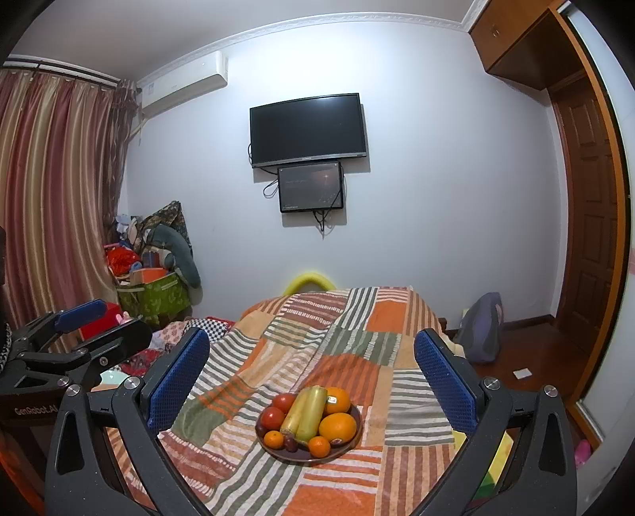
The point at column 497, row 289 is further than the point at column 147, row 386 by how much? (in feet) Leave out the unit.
4.4
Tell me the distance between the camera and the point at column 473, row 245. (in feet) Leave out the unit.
4.6
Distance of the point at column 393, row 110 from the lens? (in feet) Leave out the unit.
4.3
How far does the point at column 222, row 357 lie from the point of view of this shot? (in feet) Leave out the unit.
2.0
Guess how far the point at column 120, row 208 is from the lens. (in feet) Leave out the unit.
5.7
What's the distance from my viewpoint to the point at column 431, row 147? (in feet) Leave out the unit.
4.3
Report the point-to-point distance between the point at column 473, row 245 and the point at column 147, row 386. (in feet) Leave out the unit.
5.8
